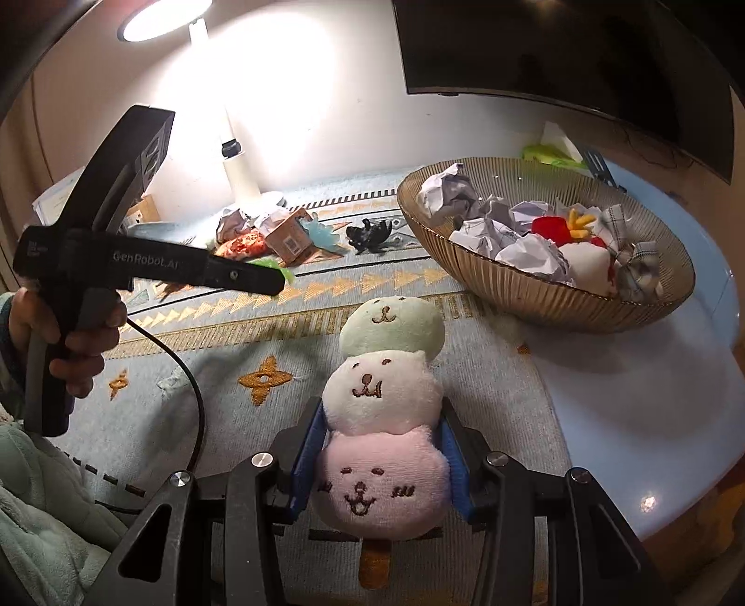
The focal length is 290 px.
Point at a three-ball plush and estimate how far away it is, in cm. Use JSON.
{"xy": [384, 420], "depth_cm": 9.8}
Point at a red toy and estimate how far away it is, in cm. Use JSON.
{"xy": [554, 229], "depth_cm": 18.6}
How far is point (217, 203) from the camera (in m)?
0.517
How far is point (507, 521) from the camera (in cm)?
5.1
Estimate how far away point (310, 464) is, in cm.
8.8
